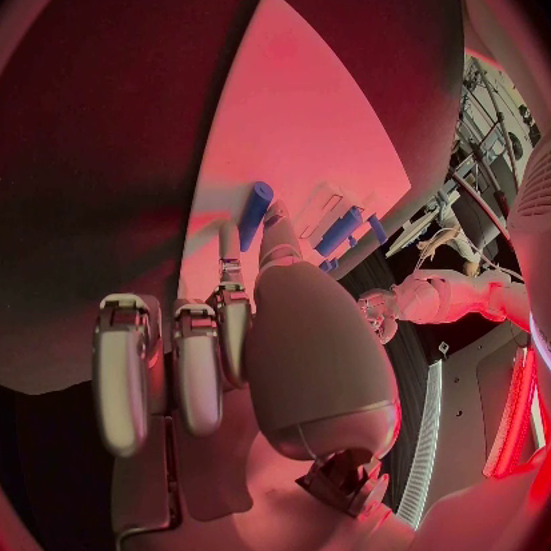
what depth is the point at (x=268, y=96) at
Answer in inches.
Around 2.9 inches.
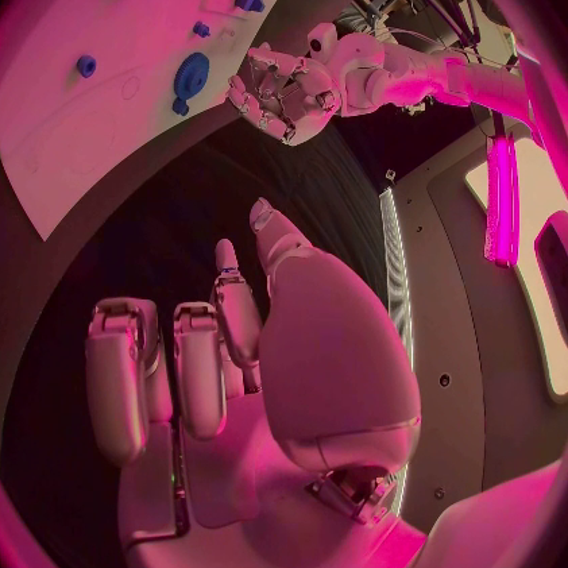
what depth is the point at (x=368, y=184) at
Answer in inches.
Around 100.9 inches.
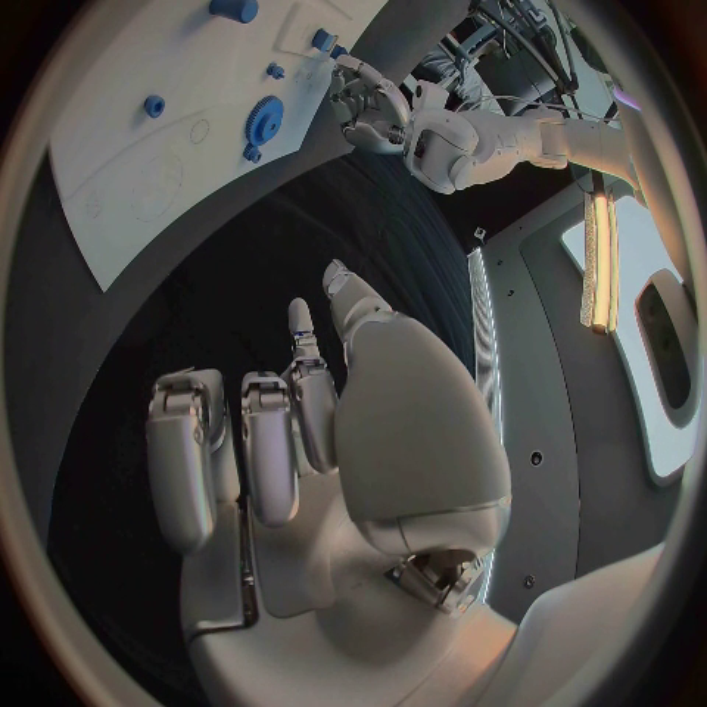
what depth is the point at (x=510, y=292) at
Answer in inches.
Around 69.9 inches.
